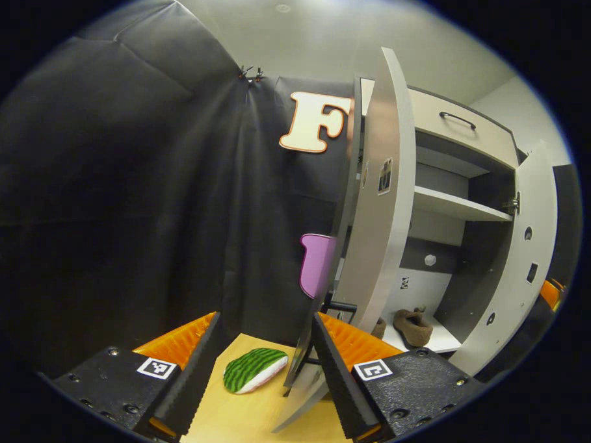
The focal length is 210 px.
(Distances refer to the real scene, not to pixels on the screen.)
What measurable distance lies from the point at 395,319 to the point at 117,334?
772 millimetres

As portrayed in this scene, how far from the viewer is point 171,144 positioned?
16.29 inches

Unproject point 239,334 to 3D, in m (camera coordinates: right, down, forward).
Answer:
(-0.234, 0.580, 0.780)

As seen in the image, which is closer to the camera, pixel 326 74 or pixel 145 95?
pixel 145 95

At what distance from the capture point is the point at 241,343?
720 millimetres

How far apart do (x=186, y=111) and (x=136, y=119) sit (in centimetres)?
17.0

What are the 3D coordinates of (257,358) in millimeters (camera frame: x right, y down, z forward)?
(-112, 526, 552)

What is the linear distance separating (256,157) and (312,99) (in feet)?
1.22

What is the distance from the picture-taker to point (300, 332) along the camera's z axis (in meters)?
0.76

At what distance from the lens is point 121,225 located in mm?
315

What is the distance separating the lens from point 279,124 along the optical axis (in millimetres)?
721

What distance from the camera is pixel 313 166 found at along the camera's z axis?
70.3cm

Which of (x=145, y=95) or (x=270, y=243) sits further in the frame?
(x=270, y=243)

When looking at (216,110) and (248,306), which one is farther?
(248,306)

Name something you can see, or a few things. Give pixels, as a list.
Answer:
- grey shoe cabinet (458, 205)
- dark handle (458, 121)
- wooden floor (244, 422)

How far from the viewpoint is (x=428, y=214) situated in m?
0.61

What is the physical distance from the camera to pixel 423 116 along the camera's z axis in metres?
0.36
